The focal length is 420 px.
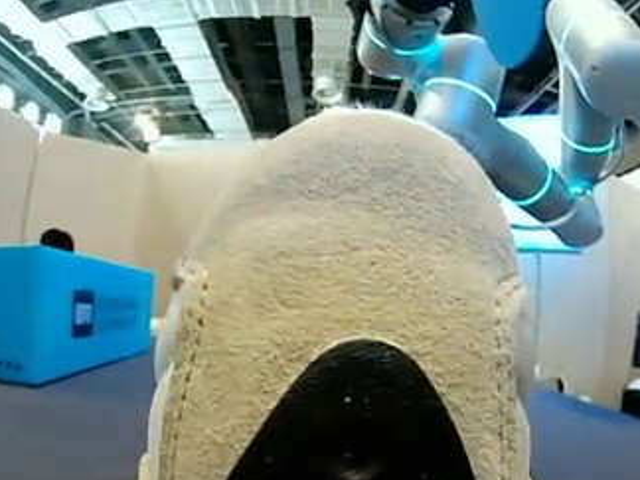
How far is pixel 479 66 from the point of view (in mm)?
479

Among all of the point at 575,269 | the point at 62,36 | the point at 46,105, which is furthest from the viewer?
the point at 46,105

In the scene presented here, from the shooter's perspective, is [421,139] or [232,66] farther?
[232,66]

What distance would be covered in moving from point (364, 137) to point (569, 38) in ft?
1.656

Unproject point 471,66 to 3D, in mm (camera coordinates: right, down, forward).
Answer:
(185, -232, 481)

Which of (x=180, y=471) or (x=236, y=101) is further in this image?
(x=236, y=101)

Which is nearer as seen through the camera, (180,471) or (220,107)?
(180,471)

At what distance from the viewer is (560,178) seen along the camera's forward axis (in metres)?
0.576

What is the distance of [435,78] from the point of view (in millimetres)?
504

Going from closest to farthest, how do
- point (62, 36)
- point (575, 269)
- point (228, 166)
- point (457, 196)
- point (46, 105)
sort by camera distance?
point (457, 196), point (575, 269), point (228, 166), point (62, 36), point (46, 105)

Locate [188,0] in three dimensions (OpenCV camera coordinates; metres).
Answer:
(-1.456, -2.802, 4.037)

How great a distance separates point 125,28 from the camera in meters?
4.265

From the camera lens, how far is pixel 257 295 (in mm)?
66

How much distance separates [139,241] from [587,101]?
8.873ft

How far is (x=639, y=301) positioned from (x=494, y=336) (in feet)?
9.473

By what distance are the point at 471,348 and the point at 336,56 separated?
18.584 feet

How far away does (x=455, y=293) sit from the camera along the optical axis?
6.7 centimetres

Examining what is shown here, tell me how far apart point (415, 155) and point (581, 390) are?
2563mm

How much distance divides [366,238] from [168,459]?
0.049 m

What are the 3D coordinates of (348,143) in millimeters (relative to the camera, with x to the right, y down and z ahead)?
(5, -18, 77)

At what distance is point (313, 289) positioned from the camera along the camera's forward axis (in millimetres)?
66

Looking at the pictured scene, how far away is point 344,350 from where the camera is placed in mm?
59

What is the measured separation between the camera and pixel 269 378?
0.199ft
